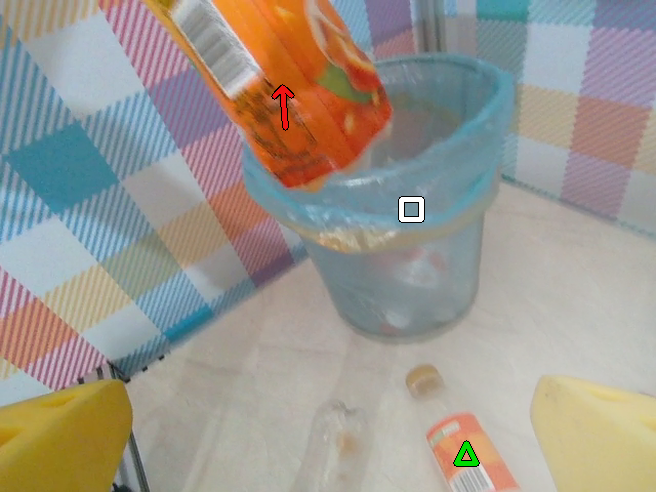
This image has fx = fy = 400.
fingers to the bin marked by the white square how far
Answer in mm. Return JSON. {"result_mm": 271}
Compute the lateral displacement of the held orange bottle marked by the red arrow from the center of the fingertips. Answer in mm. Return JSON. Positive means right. {"right_mm": -17}
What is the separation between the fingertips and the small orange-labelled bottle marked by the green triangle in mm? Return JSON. {"result_mm": 338}
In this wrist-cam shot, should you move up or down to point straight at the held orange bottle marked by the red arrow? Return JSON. {"result": "up"}
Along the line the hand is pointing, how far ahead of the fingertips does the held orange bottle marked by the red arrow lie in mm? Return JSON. {"result_mm": 86}
